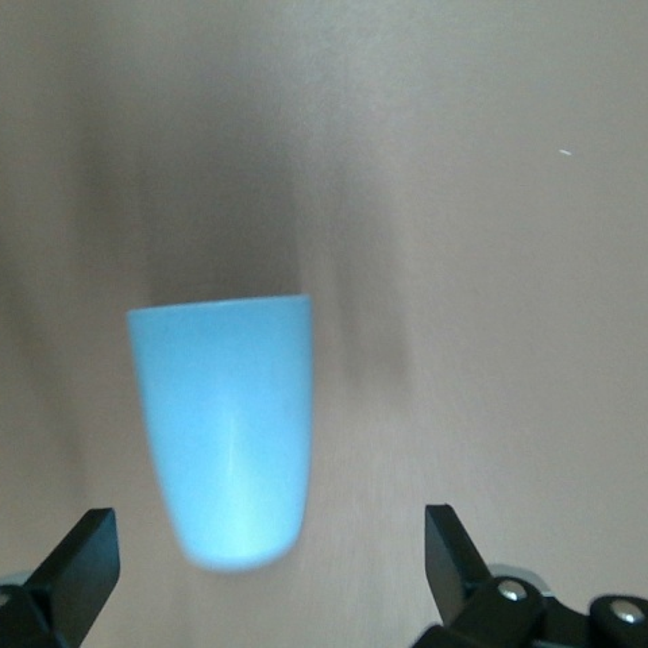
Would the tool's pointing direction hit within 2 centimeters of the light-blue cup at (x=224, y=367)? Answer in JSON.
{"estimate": false}
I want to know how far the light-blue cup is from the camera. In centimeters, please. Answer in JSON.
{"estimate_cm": 18.3}
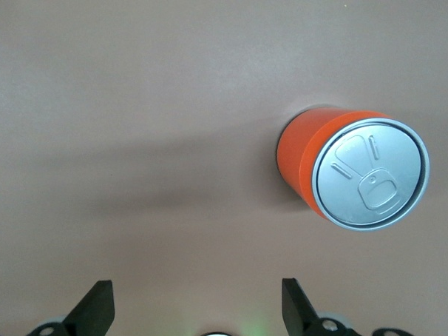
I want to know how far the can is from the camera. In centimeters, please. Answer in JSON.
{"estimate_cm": 39.5}
